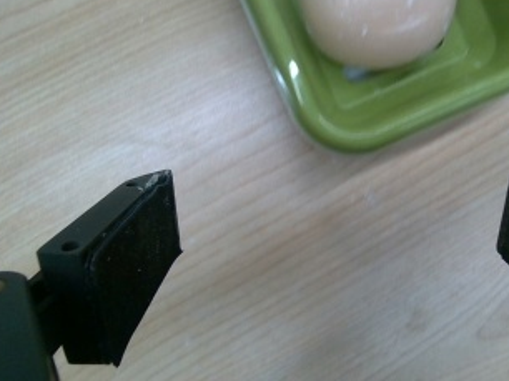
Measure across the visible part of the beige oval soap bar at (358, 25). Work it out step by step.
Physical span ≈ 4.8 cm
Opposite edges: (306, 25), (448, 25)
Span in the image = 448 − 306 = 142 px
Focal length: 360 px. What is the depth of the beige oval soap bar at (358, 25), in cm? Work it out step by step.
Depth = focal length × physical span ÷ span in the image = 360 × 4.8 ÷ 142 = 12.2 cm
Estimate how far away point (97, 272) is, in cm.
6.3
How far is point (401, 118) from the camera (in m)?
0.118
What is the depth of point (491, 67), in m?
0.127
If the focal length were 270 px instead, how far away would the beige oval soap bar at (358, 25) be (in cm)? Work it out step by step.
Depth = focal length × physical span ÷ span in the image = 270 × 4.8 ÷ 142 = 9.1 cm
